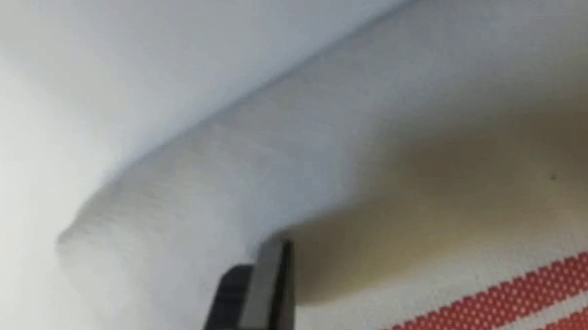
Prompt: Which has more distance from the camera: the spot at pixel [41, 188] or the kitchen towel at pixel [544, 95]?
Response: That's the spot at pixel [41, 188].

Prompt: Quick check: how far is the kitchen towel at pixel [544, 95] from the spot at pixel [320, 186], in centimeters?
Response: It's about 5.2 cm.

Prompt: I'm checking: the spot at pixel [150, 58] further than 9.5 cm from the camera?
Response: Yes

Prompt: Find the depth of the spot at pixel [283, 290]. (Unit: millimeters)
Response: 139 mm, roughly.

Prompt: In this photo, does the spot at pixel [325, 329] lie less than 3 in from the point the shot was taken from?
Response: No

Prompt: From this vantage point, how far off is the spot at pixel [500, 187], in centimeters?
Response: The spot at pixel [500, 187] sits about 15.9 cm away.

